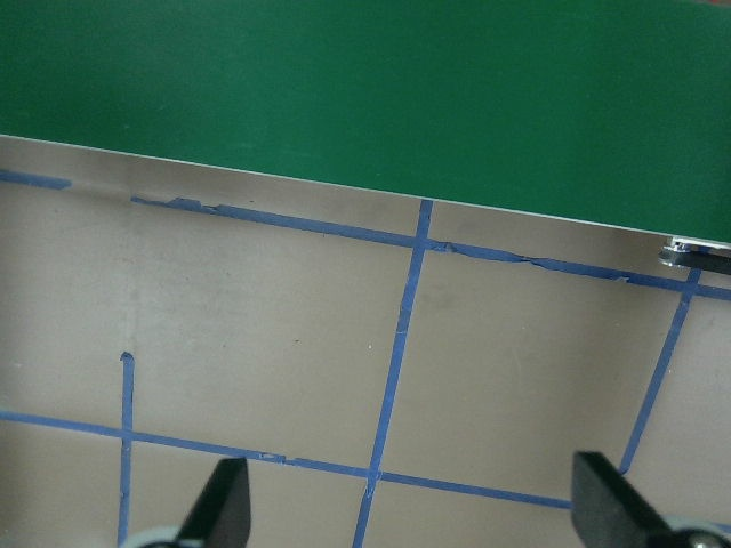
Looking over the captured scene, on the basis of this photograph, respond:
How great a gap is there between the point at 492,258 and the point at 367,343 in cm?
13.5

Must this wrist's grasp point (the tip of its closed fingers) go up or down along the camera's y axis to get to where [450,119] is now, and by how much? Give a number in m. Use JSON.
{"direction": "up", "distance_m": 0.161}

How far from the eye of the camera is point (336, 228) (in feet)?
1.49

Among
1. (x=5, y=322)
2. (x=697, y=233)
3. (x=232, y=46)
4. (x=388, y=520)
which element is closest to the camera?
(x=232, y=46)

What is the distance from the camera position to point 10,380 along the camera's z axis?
50.8 centimetres

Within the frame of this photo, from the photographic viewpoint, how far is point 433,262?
1.508 ft

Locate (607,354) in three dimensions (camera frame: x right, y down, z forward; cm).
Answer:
(21.6, 7.3, 48.0)

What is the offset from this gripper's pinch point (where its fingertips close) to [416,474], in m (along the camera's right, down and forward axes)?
(0.036, 0.140, 0.363)

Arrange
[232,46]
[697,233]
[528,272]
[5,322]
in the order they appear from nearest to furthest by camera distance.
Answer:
[232,46], [697,233], [528,272], [5,322]

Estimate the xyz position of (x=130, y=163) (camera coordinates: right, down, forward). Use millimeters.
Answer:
(-198, -92, 443)

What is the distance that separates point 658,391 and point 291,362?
1.113ft

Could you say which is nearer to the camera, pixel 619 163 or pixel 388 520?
pixel 619 163

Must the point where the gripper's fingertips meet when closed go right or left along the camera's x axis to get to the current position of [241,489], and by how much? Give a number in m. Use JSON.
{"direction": "left", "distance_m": 0.044}

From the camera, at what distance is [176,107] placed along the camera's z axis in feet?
1.17

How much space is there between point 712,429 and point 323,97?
465 mm

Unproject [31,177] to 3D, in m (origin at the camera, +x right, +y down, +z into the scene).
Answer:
(-0.285, -0.082, 0.449)

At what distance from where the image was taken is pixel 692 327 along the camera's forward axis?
0.47 m

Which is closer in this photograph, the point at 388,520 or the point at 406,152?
the point at 406,152

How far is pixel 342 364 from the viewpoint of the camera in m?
0.49

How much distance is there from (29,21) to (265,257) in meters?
0.23

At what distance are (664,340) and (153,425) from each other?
1.585ft

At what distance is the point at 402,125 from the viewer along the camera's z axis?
1.169 ft

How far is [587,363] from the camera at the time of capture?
0.48 meters

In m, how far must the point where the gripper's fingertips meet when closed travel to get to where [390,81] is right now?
0.26

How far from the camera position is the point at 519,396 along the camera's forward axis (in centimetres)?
49.5

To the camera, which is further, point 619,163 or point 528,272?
point 528,272

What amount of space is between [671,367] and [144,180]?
492mm
